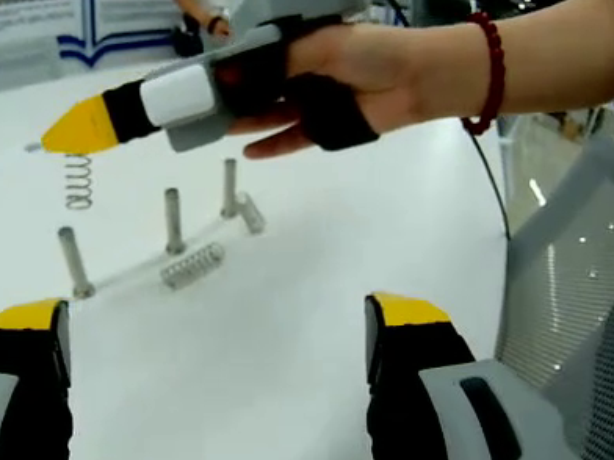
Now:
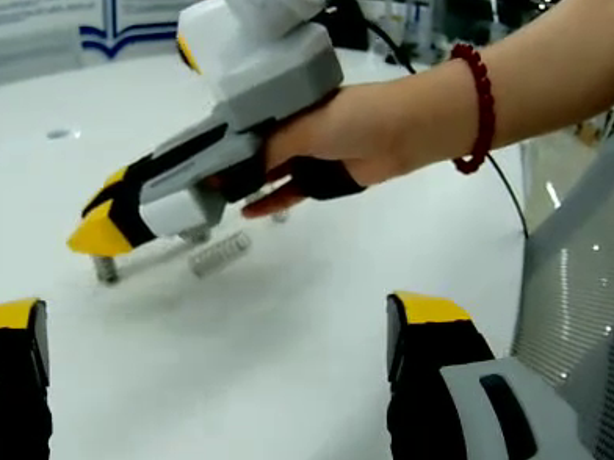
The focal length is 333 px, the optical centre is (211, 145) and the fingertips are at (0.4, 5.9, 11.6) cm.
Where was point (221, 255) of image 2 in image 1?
[195, 266]
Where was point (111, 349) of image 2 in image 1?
[91, 362]
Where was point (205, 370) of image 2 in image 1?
[186, 379]
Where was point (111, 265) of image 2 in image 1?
[87, 279]
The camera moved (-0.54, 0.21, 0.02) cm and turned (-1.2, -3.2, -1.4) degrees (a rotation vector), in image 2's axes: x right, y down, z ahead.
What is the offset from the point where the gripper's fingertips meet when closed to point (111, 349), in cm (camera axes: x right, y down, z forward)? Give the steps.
Same point in image 1: (91, 362)
Lens distortion: too large to triangulate
Depth by eye ≈ 16.9 cm
Right of the camera ≈ -6.0 cm
Down from the camera ≈ 12.4 cm
Offset = (right, down, depth) - fingertips = (-6.0, 12.4, 16.9) - (0.4, 5.9, 11.6) = (-6.4, 6.5, 5.3) cm
Would the fingertips close on that exact spot? no
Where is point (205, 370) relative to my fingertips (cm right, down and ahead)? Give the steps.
Same point in image 1: (186, 379)
Lens distortion: too large to triangulate
Depth by eye ≈ 15.9 cm
Right of the camera ≈ -0.3 cm
Down from the camera ≈ 12.8 cm
Offset = (right, down, depth) - fingertips = (-0.3, 12.8, 15.9) - (0.4, 5.9, 11.6) = (-0.7, 6.9, 4.3) cm
Would the fingertips close on that exact spot? no
